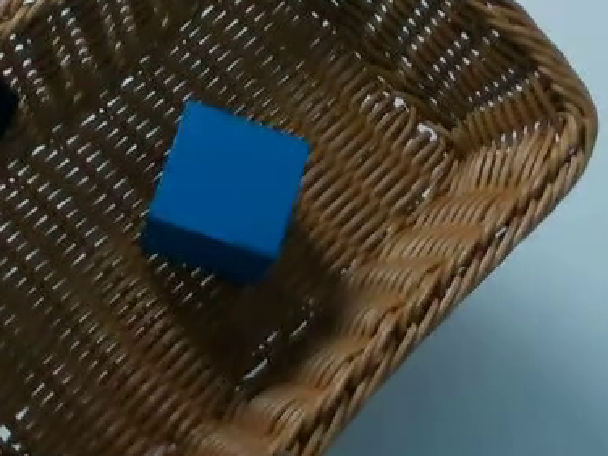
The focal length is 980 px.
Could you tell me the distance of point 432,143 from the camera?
474 millimetres

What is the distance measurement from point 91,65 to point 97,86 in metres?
0.017

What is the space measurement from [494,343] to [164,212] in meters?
0.233

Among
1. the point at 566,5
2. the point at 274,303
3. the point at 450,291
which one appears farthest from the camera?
the point at 566,5

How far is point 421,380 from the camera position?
49.8cm

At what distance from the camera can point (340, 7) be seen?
0.473 meters

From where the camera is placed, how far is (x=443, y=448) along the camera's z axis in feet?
1.590

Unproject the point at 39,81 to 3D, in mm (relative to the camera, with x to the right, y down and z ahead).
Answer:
(-111, -62, 410)

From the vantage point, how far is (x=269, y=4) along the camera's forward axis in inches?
19.02

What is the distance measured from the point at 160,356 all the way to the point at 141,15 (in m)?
0.152

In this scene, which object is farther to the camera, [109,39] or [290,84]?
[290,84]

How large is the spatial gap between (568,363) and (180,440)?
211mm

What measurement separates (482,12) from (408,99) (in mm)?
80

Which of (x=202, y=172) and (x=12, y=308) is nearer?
(x=202, y=172)

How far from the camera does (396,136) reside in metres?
0.474

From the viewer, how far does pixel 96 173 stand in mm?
450

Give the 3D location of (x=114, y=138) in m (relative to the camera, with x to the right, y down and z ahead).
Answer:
(-0.088, -0.042, 0.455)

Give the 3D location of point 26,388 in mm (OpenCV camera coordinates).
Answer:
(-119, 69, 414)

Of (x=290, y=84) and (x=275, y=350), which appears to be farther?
(x=290, y=84)

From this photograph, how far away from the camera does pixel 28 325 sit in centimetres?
42.4

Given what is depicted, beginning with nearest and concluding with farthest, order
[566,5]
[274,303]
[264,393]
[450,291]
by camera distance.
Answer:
[450,291], [264,393], [274,303], [566,5]

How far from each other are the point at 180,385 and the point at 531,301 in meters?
0.199

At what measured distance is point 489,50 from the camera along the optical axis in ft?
1.367
